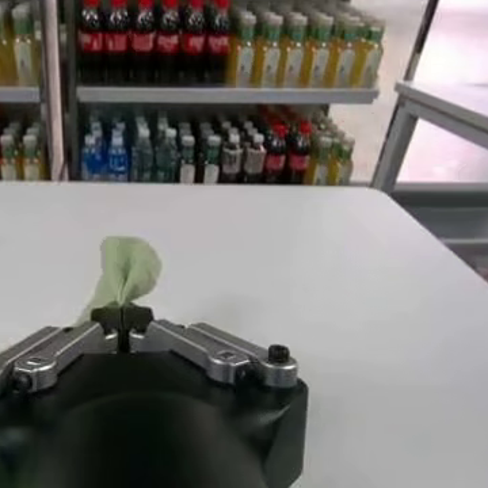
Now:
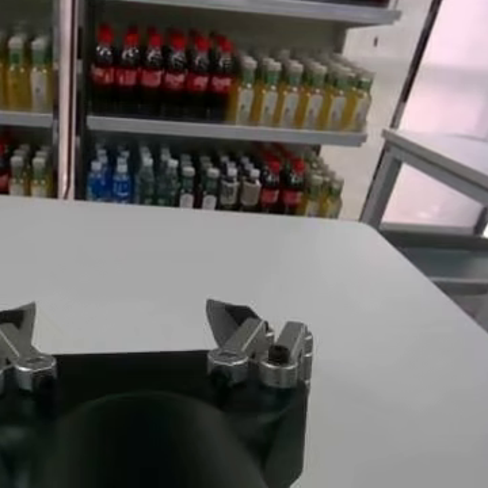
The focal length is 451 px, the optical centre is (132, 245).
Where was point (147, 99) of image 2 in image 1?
[139, 65]
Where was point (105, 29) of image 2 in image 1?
out of view
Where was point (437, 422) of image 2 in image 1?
[473, 435]
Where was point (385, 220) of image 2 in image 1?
[399, 180]
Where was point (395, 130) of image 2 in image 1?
[409, 83]
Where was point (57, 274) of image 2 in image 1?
[24, 270]
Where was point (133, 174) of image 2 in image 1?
[130, 146]
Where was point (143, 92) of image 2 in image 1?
[134, 58]
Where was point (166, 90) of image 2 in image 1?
[159, 54]
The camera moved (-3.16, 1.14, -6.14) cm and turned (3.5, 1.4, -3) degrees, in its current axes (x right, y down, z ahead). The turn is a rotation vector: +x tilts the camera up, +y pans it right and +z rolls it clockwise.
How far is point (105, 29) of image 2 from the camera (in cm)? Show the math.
In image 1: out of view, so can't triangulate
Depth by eye ≈ 128.8 cm
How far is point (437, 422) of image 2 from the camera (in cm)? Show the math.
In image 1: (473, 435)
Lens distortion: small
With the camera's turn undone = (473, 435) rotated by (-3.5, -1.4, 3) degrees = (454, 482)
Shift in y = 482 - 422 = 60 px
Pixels from centre = 482 - 245 = 237 px
Depth = (focal length · move down - pixels from centre · move ahead) / shift = (451 · 1.14 - 237 · (-6.14)) / 60 = (514.14 - (-1455.18)) / 60 = 1969.32 / 60 = 32.8 cm
